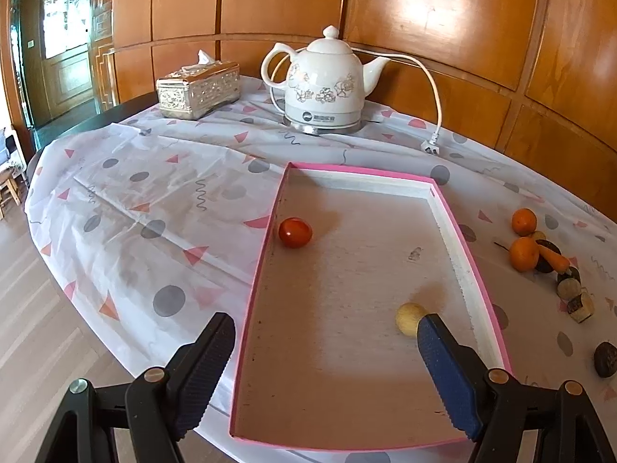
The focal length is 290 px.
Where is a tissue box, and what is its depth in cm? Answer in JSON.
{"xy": [198, 89], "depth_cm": 49.1}
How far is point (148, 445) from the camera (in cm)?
4.3
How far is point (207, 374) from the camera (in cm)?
8.1
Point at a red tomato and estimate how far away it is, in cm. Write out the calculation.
Position in the image: (295, 233)
Edges: (277, 233), (312, 233)
Apparent span = 312 − 277 = 35 px
Actual span ≈ 3.2 cm
Depth = focal length × actual span / apparent span = 290 × 3.2 / 35 = 26.5 cm
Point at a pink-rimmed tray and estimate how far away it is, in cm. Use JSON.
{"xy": [459, 243], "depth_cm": 27.0}
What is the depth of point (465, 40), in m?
0.403
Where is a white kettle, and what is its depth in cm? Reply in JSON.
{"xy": [323, 88], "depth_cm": 43.5}
